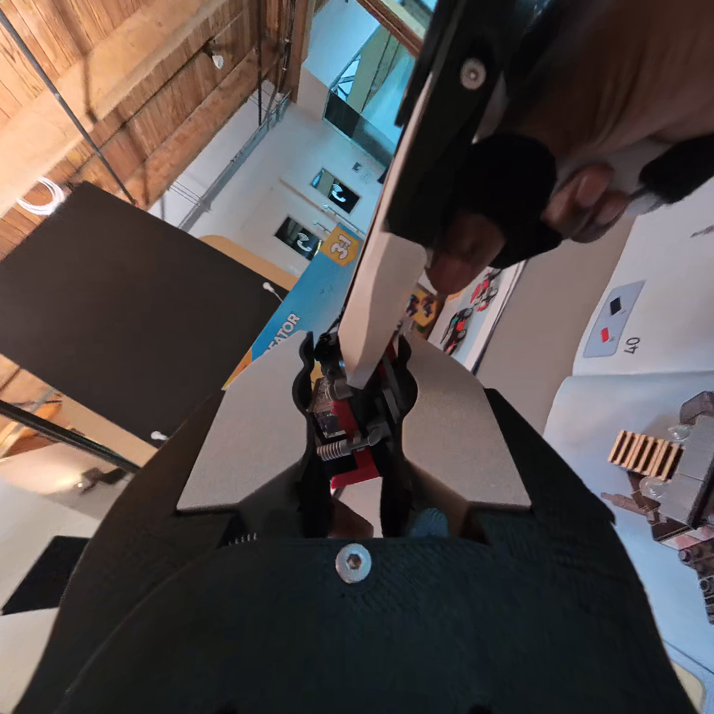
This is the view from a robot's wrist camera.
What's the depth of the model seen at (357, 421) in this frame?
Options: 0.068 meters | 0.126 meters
0.126 meters
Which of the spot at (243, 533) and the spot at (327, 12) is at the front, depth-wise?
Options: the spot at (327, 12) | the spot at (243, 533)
the spot at (243, 533)
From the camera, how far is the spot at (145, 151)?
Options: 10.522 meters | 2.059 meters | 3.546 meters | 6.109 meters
3.546 meters
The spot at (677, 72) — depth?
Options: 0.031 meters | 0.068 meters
0.068 meters
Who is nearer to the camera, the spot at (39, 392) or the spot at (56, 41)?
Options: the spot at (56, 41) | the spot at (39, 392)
the spot at (56, 41)
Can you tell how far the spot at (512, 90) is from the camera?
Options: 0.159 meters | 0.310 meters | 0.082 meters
0.082 meters
